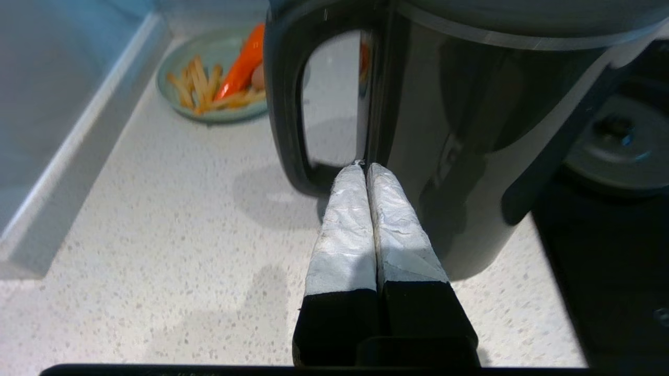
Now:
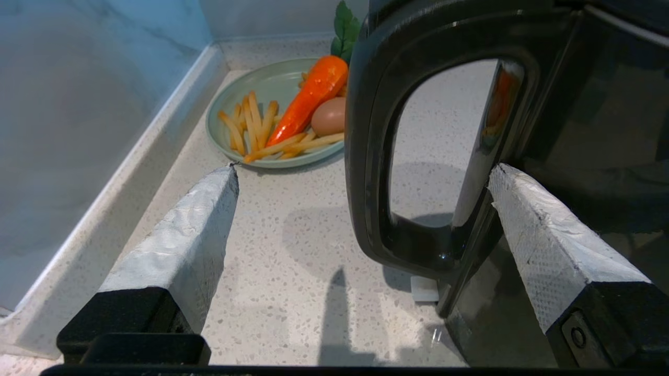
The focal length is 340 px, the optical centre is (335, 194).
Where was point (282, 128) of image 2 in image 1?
[226, 86]
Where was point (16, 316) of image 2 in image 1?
[5, 240]
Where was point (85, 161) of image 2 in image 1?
[48, 113]
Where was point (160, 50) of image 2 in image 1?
[105, 15]
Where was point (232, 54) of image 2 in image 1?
[175, 21]
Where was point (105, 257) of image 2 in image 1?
[75, 198]
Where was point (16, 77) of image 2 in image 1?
out of view
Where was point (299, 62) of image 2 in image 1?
[239, 30]
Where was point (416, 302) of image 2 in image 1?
hidden
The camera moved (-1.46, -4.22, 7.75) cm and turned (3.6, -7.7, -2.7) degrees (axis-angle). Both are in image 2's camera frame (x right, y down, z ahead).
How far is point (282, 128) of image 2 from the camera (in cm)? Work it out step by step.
Match in image 1: (226, 86)
Lens distortion: small
With the camera's turn undone = (226, 86) rotated by (-3.6, 7.7, 2.7) degrees = (280, 108)
Parallax in y = 108 − 128 = -20 px
Pixels from centre = 108 − 194 = -86 px
Depth = (focal length × move down − pixels from centre × move ahead) ÷ parallax = (340 × (-4.22) − (-86) × 7.75) ÷ (-20) = (-1434.8 − (-666.5)) ÷ (-20) = -768.3 ÷ (-20) = 38.4 cm
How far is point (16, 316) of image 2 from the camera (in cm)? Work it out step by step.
Match in image 1: (5, 240)
Lens distortion: small
With the camera's turn undone = (5, 240) rotated by (-3.6, 7.7, 2.7) degrees = (80, 243)
Parallax in y = 243 − 316 = -73 px
Pixels from centre = 243 − 194 = 49 px
Depth = (focal length × move down − pixels from centre × move ahead) ÷ parallax = (340 × (-4.22) − 49 × 7.75) ÷ (-73) = (-1434.8 − 379.75) ÷ (-73) = -1814.55 ÷ (-73) = 24.9 cm
